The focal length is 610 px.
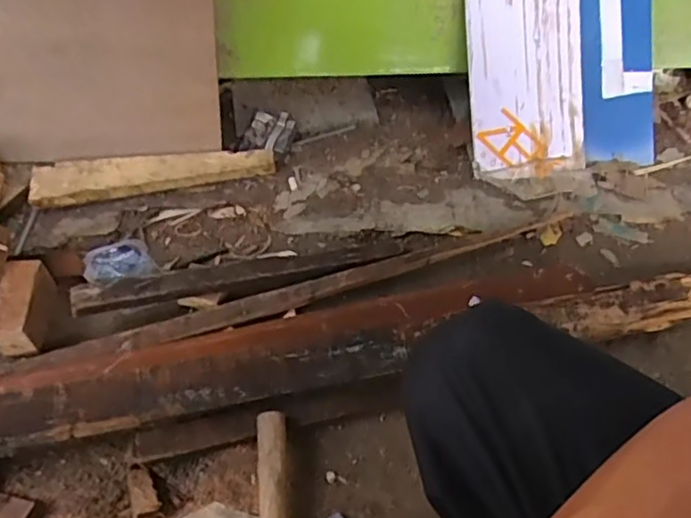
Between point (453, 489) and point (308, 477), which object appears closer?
point (453, 489)

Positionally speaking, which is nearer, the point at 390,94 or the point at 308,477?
the point at 308,477

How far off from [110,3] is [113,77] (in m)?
0.094

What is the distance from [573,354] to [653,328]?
0.423m

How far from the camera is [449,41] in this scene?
3.277 ft

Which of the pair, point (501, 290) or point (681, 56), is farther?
point (681, 56)

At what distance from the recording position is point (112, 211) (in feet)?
2.868

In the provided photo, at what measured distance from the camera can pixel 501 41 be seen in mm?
917

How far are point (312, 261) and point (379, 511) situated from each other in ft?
1.031

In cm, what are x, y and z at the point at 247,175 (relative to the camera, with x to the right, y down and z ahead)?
(-13.9, -12.2, 91.3)

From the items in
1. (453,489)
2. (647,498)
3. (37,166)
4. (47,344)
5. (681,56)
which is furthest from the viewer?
(681,56)

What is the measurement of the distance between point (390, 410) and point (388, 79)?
0.577 meters

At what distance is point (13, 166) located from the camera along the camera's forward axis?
90.1 centimetres

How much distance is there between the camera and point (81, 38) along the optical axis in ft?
2.712

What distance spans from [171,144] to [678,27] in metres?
0.861

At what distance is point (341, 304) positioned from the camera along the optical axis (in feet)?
2.521

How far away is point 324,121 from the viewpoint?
992 millimetres

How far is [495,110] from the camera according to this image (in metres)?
0.931

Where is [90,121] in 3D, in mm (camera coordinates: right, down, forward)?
(-349, -190, 898)

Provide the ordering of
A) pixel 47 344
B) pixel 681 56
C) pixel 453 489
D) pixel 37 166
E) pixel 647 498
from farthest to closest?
pixel 681 56, pixel 37 166, pixel 47 344, pixel 453 489, pixel 647 498

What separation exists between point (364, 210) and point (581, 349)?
0.502 metres

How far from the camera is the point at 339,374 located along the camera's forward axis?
2.238ft

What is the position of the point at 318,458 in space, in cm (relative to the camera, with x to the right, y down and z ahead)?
(-2.7, 22.3, 68.0)
